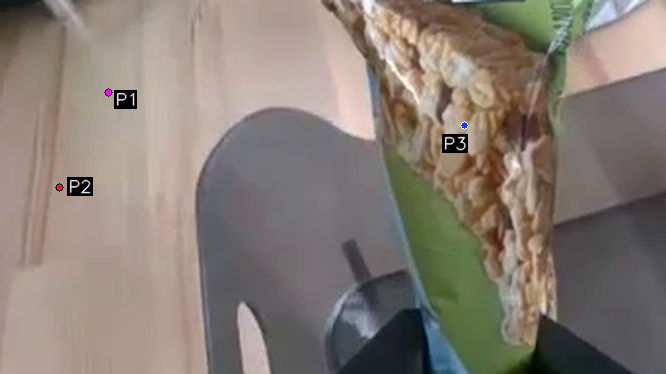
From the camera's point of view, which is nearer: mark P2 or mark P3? mark P3
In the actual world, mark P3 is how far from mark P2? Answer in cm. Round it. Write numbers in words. twenty-four centimetres
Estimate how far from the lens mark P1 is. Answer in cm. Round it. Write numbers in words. thirty-one centimetres
